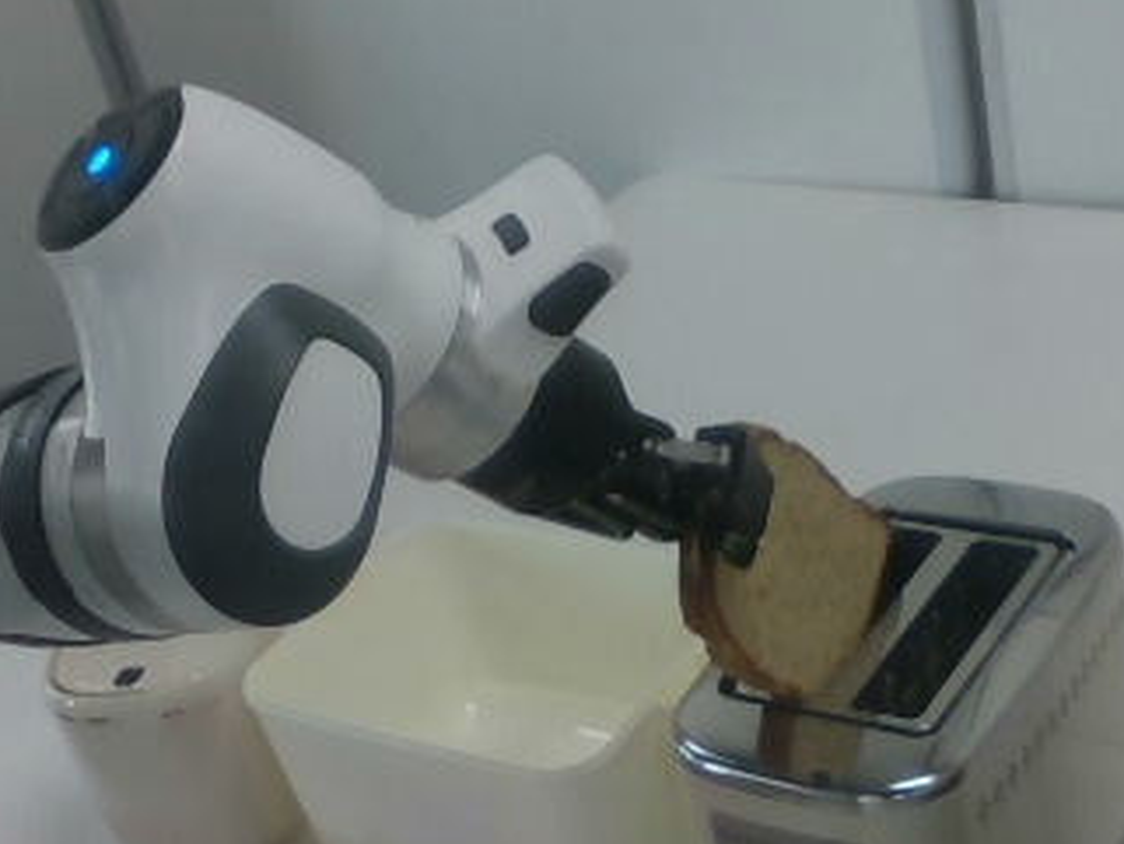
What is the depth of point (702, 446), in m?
0.85
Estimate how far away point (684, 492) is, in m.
0.89
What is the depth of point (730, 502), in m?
0.86
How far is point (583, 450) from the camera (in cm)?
82.6
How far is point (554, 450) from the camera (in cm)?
81.7
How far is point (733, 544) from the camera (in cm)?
92.7
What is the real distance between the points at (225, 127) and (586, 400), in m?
0.19
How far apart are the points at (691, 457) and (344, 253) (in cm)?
18.8
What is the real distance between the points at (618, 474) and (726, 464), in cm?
4.6
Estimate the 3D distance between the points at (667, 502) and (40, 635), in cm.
27.0
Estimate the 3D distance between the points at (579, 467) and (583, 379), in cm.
3.4
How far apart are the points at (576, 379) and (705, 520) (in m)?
0.11
